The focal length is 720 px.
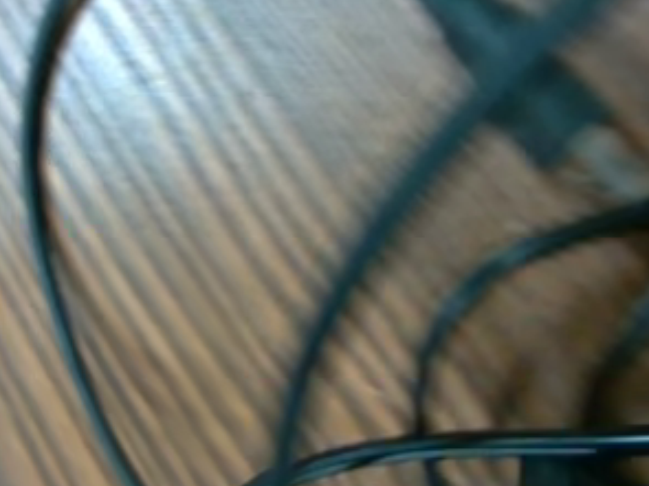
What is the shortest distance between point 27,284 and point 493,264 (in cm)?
11.3

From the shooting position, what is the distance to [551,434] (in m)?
0.105

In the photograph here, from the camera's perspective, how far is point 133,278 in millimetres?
151

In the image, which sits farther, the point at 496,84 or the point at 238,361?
the point at 238,361

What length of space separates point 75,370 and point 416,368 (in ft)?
0.276

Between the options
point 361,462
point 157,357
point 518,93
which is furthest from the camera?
point 157,357

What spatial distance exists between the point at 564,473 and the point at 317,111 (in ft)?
0.219

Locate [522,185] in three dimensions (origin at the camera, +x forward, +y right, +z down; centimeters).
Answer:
(11.0, 2.9, -0.9)

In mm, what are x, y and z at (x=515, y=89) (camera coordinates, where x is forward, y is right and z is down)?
(107, 27, -22)

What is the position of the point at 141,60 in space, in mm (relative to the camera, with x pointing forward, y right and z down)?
(138, -37, -36)

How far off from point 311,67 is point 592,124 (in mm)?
45

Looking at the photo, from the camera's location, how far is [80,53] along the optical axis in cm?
14.5

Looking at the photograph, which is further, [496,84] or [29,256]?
[29,256]

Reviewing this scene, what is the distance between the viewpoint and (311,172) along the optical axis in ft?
0.413

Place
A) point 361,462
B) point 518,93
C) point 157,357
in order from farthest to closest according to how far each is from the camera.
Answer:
point 157,357, point 361,462, point 518,93

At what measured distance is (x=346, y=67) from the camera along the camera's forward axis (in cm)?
11.9

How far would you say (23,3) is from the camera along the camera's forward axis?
14.9 cm

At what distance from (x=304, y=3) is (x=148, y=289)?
0.223ft

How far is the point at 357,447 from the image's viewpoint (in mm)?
131

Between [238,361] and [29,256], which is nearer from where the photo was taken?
[238,361]

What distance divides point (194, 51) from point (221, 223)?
3.3cm

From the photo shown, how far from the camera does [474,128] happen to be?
4.38 inches

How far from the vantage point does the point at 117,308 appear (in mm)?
155
